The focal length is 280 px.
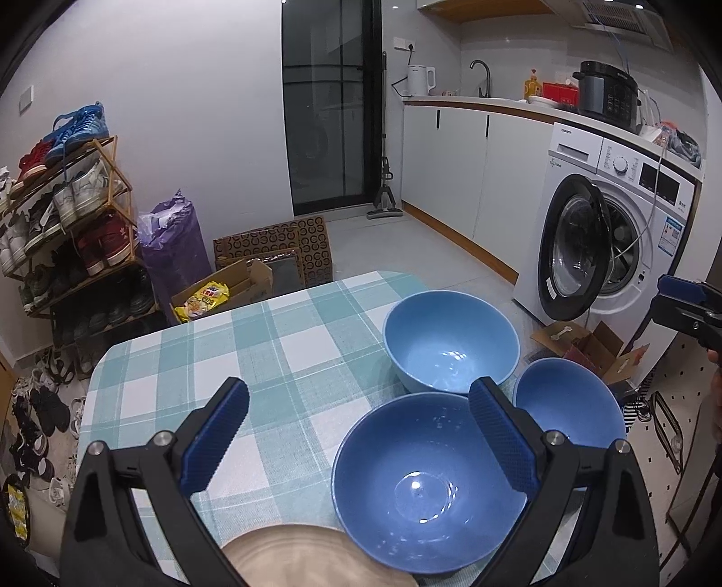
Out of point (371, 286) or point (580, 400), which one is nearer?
point (580, 400)

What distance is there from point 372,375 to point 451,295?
0.511 ft

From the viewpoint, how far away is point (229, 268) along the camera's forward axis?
0.875 metres

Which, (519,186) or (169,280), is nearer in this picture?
(169,280)

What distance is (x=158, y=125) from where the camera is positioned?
0.658 metres

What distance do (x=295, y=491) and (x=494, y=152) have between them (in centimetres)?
146.5

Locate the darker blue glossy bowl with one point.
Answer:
(429,487)

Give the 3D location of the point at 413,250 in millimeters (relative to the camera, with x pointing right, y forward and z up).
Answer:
(315, 1568, 284)

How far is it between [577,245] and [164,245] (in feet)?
4.458

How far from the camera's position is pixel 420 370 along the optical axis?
1.191 feet

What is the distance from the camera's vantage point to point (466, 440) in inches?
9.15

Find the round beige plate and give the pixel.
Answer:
(312, 558)

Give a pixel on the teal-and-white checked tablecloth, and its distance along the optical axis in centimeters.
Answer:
(270, 334), 43.1 centimeters

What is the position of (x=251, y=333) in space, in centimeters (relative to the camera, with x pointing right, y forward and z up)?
(-17.8, 43.4, -5.5)

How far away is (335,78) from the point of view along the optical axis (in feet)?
4.418

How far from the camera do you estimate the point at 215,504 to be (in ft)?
0.702

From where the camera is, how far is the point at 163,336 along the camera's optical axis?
41.8cm

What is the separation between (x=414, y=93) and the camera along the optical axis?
144.0 cm

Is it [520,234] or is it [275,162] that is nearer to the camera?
[275,162]

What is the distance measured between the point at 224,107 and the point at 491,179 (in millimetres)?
1246
